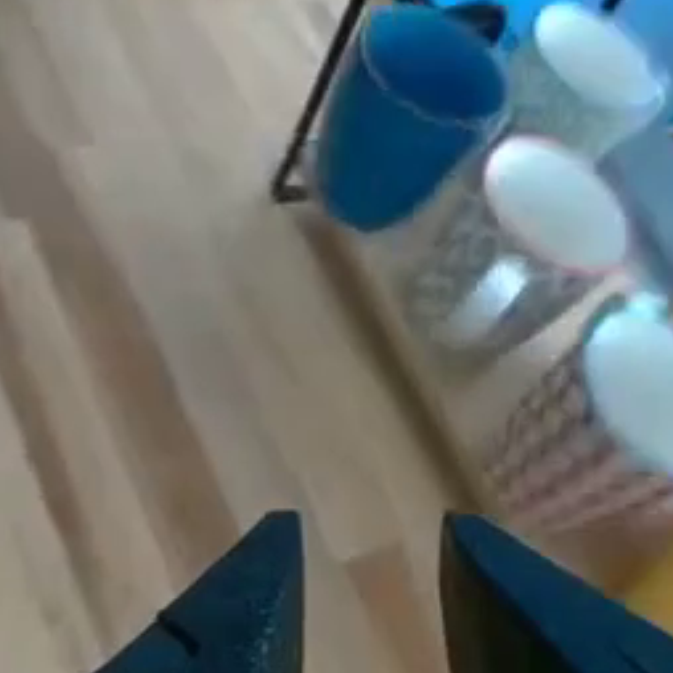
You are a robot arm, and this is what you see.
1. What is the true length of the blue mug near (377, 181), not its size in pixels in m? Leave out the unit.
0.123
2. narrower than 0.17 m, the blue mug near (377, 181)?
yes
